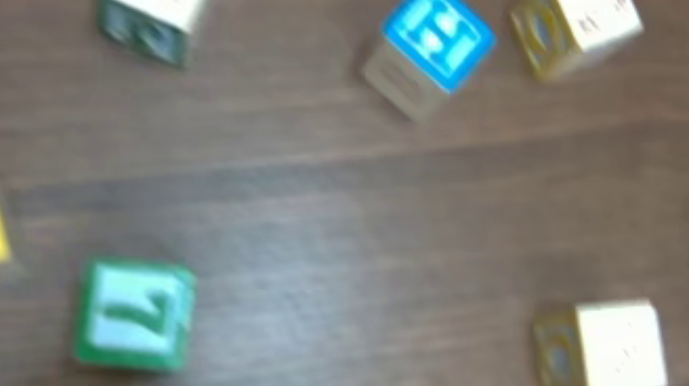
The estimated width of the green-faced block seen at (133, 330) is 3.0 centimeters.
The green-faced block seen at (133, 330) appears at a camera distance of 19.1 centimeters.
